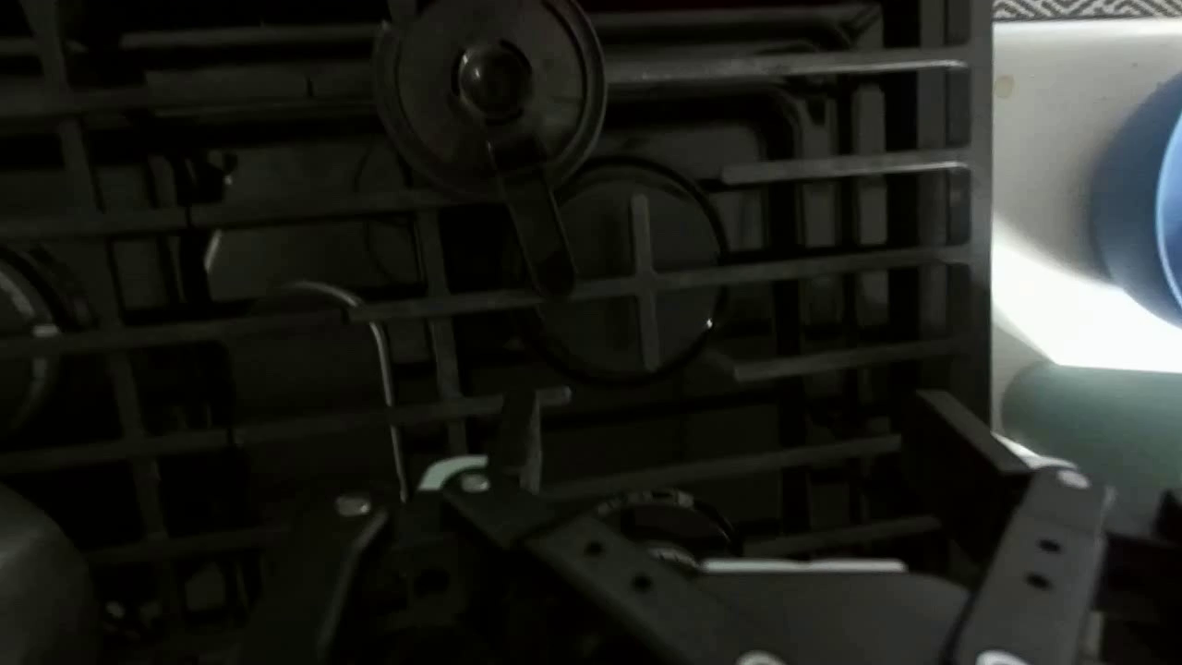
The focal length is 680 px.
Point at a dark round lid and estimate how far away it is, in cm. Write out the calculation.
Position in the image: (490, 67)
Endpoints: (376, 99), (605, 99)
Size in the image = 605 - 376 = 229 px
Real size ≈ 10.3 cm
Distance = focal length × real size / size in the image = 680 × 10.3 / 229 = 30.6 cm
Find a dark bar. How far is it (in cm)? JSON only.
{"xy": [921, 160], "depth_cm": 36.1}
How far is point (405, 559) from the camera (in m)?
0.110
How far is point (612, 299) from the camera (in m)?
0.376
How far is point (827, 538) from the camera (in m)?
0.400
